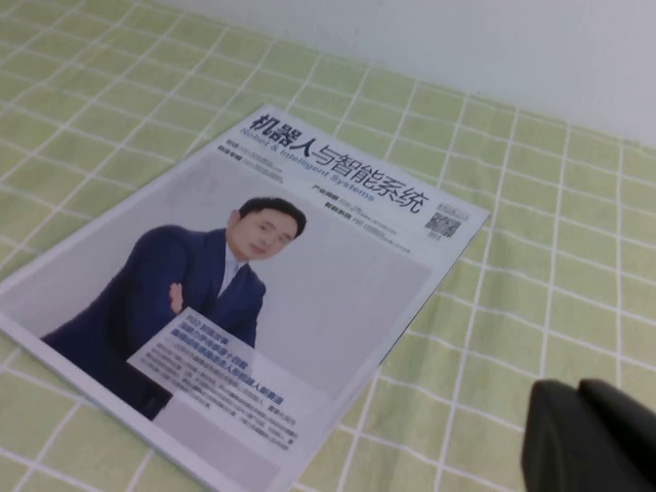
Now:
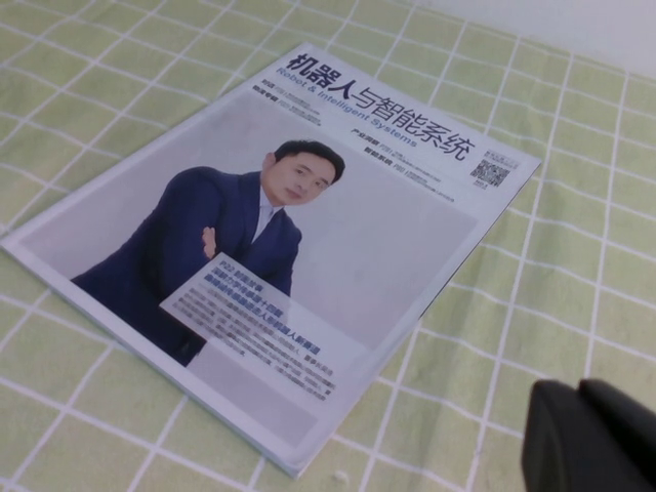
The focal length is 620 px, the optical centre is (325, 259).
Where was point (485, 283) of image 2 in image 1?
[440, 330]
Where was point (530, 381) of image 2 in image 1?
[483, 424]
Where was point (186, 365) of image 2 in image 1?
[152, 419]
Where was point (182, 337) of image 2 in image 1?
[149, 392]
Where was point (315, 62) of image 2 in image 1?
[276, 122]
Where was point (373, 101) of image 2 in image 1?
[332, 158]
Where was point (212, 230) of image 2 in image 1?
[179, 285]
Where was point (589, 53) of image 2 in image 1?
[534, 109]
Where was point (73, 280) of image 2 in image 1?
[42, 338]
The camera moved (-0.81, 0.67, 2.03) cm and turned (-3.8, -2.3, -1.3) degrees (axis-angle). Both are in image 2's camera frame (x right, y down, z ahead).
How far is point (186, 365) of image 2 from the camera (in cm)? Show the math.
Same point in image 1: (152, 419)
Lens distortion: small
Corrected for the turn = (152, 419) rotated by (3.8, 2.3, 1.3) degrees = (178, 371)
Parallax in x = 178 − 186 = -8 px, too small to triangulate
Depth ≈ 32.5 cm
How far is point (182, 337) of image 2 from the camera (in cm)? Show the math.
Same point in image 1: (149, 392)
Lens distortion: small
Corrected for the turn = (149, 392) rotated by (3.8, 2.3, 1.3) degrees = (175, 345)
Parallax in y = 345 − 337 = 8 px, too small to triangulate
Depth ≈ 33.4 cm
